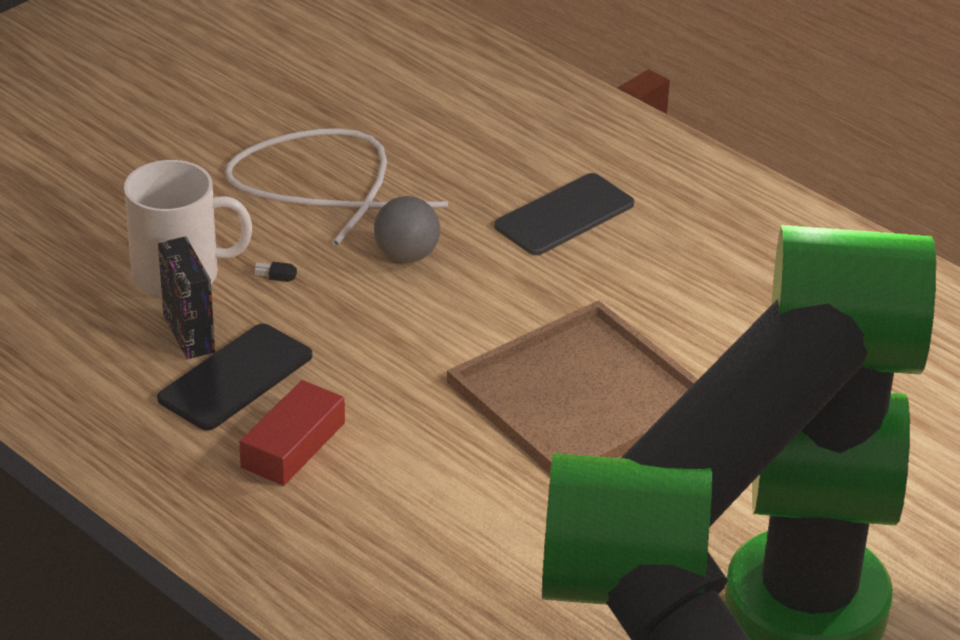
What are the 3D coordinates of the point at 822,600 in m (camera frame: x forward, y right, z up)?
(1.981, 0.283, -0.232)

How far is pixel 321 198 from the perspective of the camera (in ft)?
8.18

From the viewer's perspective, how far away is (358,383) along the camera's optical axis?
7.419 ft

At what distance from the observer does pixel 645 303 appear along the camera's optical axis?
236.6 centimetres

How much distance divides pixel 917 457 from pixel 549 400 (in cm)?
34.3

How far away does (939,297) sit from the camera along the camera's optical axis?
2.38 meters

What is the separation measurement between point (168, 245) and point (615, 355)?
439 millimetres

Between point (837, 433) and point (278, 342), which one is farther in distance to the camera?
point (278, 342)

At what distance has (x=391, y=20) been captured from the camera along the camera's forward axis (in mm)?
2768

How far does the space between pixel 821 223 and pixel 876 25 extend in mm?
2069

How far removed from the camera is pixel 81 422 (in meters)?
2.21

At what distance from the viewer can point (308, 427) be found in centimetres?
216.0

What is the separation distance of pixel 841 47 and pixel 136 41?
6.523 feet

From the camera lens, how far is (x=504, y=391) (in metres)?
2.25

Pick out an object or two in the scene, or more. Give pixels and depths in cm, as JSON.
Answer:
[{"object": "ball", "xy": [406, 229], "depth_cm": 236.4}, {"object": "box", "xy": [186, 297], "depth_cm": 223.7}]

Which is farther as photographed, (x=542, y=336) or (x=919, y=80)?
(x=919, y=80)

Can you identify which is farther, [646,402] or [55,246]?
[55,246]

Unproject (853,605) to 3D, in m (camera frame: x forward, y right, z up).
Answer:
(1.998, 0.311, -0.238)
